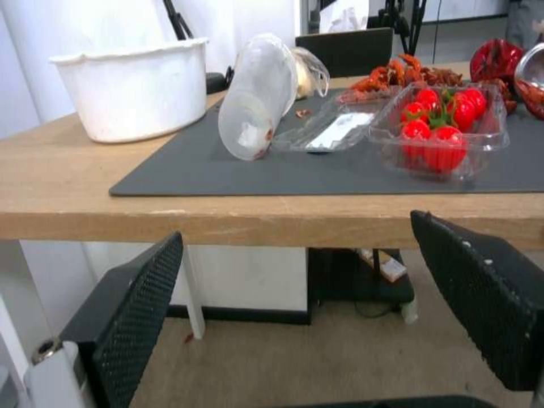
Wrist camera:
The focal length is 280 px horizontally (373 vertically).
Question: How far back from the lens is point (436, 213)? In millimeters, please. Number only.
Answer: 196

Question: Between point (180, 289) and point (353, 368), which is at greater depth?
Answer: point (180, 289)

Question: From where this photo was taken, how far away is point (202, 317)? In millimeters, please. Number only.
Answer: 1171

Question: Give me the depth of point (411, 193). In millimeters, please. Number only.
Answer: 218

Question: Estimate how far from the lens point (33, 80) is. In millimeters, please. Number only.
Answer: 916

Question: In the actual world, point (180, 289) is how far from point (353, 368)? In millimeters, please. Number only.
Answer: 731

